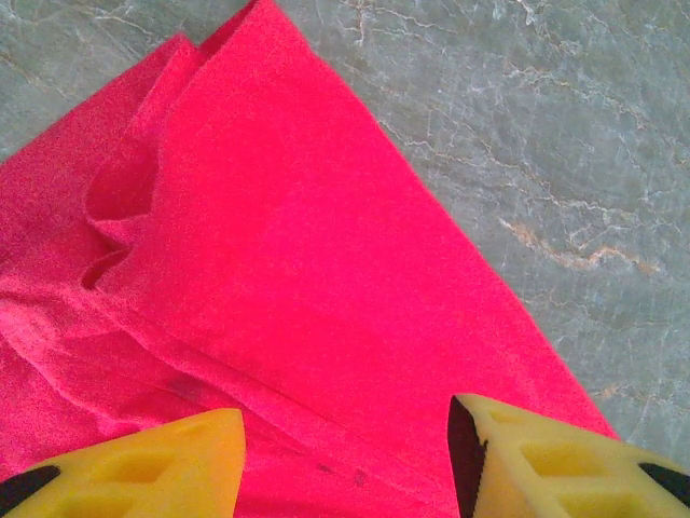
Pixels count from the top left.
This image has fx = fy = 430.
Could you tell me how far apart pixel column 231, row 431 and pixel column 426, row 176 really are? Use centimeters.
17.0 centimeters
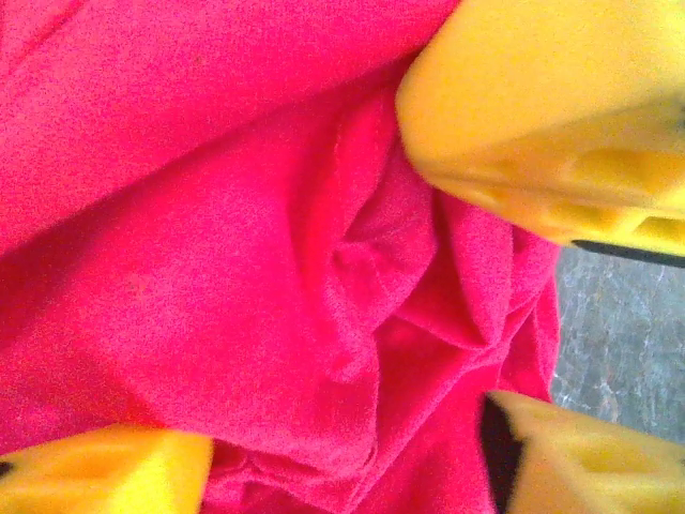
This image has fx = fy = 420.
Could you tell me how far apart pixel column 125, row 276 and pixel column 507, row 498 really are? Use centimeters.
7.5 centimeters
